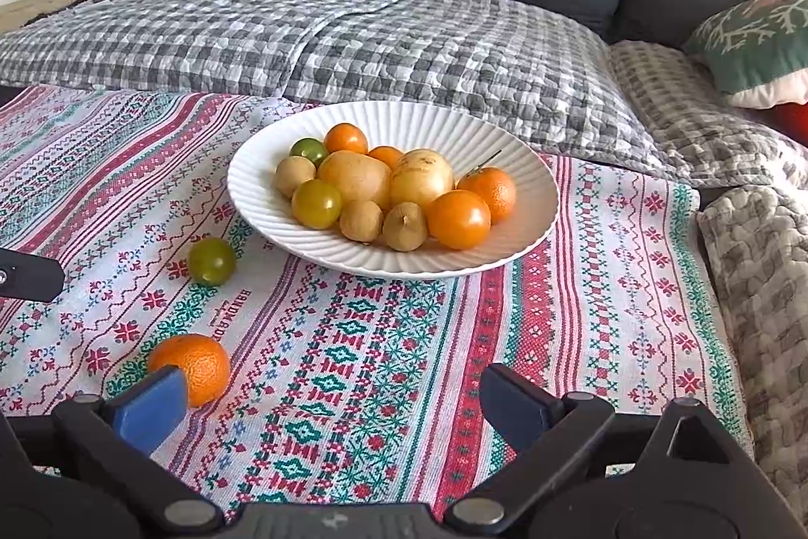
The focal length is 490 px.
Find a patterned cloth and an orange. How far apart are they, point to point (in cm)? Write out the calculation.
Patterned cloth: at (349, 398), depth ~ 22.2 cm
Orange: at (200, 356), depth ~ 20.2 cm
Gap in the image plane ~ 6.9 cm
Depth gap = 22.2 - 20.2 = 2.0 cm
Total distance = sqrt(gap in the image plane**2 + depth gap**2) = sqrt(6.9**2 + 2.0**2) = 7.2 cm
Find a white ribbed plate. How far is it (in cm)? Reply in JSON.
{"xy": [466, 140], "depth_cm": 35.5}
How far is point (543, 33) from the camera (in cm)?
59.5
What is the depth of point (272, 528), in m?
0.05
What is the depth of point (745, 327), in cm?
23.5
